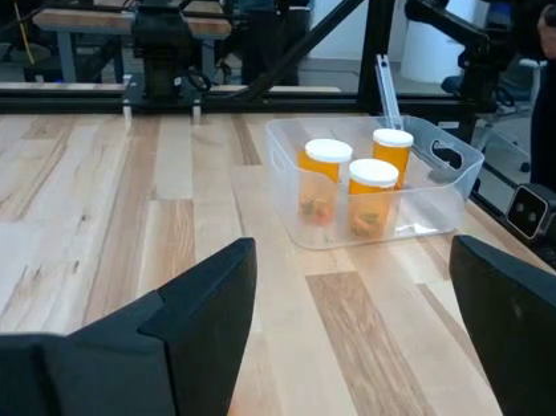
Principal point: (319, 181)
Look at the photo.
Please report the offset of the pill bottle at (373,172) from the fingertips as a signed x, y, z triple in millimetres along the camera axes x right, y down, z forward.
(40, -27, 286)
